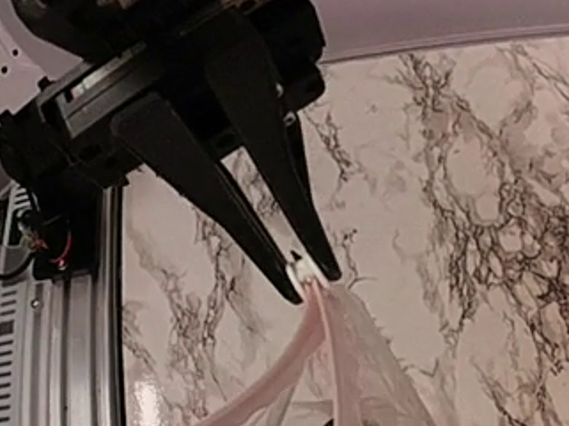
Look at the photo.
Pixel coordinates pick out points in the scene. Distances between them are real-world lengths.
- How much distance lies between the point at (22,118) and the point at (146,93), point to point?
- 36.8 centimeters.
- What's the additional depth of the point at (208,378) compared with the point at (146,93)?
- 30.2 centimeters.
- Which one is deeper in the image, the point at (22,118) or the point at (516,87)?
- The point at (516,87).
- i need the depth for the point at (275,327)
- 51.4 centimeters.
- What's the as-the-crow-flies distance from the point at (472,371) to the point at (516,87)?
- 36.1 centimeters.
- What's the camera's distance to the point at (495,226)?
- 55.1 centimeters.
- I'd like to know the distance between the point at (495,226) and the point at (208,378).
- 29.7 centimeters.
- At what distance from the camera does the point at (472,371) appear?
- 46.7 centimeters.
